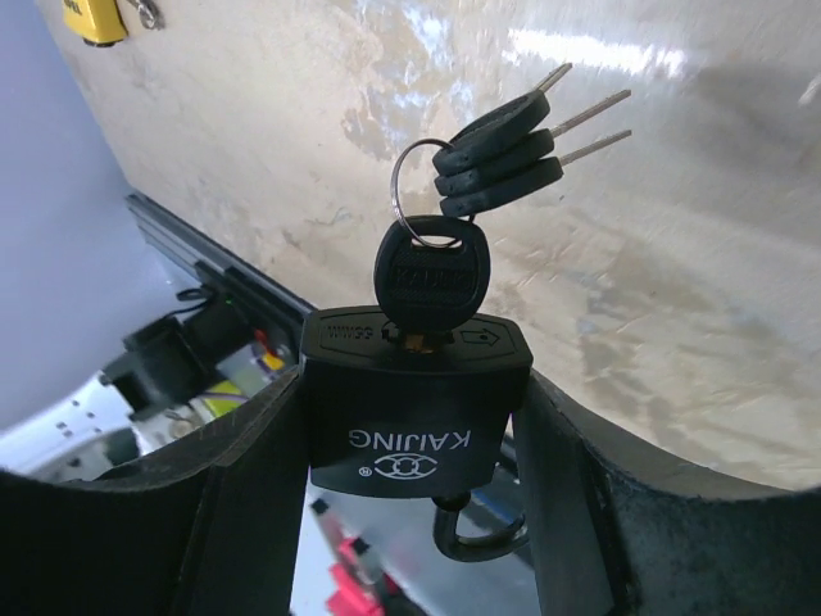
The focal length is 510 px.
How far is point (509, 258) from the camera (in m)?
0.243
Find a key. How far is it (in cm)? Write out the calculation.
Pixel: (431, 289)
Opposite edges: (431, 216), (431, 333)
Size in pixels = 333 - 216 = 117 px
True size ≈ 2.8 cm
Distance = focal length * true size / size in pixels = 510 * 2.8 / 117 = 12.2 cm
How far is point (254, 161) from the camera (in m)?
0.374
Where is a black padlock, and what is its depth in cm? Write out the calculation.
Pixel: (406, 422)
Opposite edges: (304, 396), (511, 412)
Size in pixels = sqrt((511 - 304)^2 + (412 - 396)^2) = 208 px
True size ≈ 5.2 cm
Distance = focal length * true size / size in pixels = 510 * 5.2 / 208 = 12.8 cm
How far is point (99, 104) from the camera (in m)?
0.568
